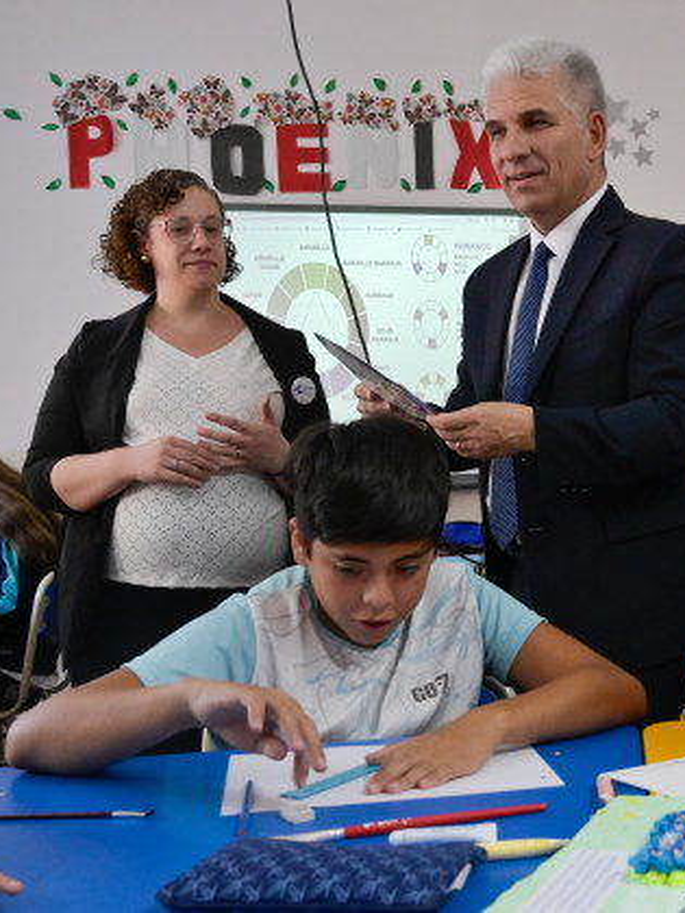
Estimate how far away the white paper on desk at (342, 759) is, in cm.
129.1
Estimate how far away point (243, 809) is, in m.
1.178
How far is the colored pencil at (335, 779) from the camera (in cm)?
128.6
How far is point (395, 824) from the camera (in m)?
1.112
